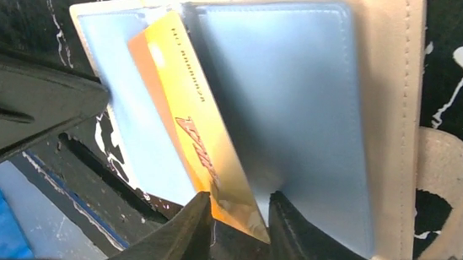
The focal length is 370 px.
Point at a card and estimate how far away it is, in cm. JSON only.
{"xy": [162, 50], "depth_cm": 12.7}
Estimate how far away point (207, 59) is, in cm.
12.5
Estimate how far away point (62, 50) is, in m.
0.204
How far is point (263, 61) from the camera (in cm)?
11.0
